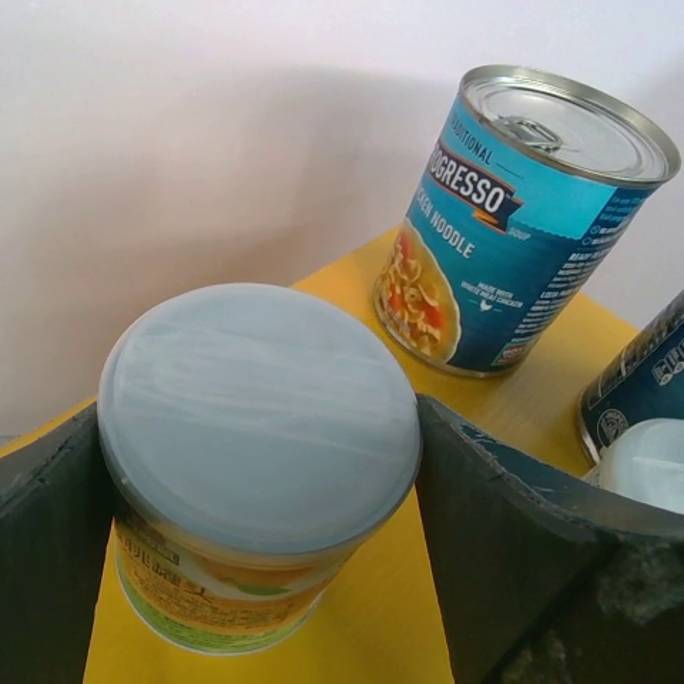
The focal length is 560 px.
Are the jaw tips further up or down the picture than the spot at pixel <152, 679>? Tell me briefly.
In the picture, the jaw tips appear further up.
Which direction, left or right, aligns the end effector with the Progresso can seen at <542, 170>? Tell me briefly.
The Progresso can seen at <542, 170> lies to the gripper's right.
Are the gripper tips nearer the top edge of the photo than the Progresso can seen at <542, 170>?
No.
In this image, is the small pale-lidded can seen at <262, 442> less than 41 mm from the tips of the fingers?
yes
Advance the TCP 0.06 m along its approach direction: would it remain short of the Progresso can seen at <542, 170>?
yes
